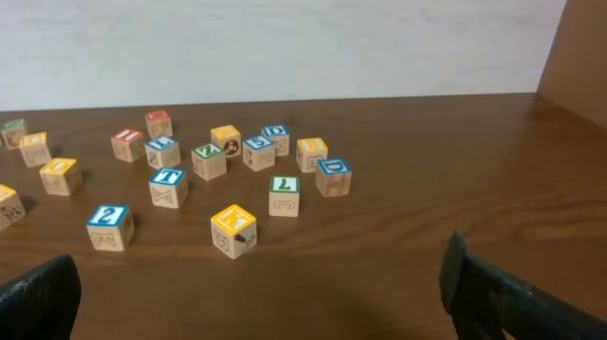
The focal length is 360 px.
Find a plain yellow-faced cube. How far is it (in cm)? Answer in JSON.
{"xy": [311, 152], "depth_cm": 41.9}
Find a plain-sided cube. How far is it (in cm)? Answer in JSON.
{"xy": [111, 226], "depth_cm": 31.1}
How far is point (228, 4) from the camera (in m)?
0.542
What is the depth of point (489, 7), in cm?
57.2
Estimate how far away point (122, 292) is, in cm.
28.9
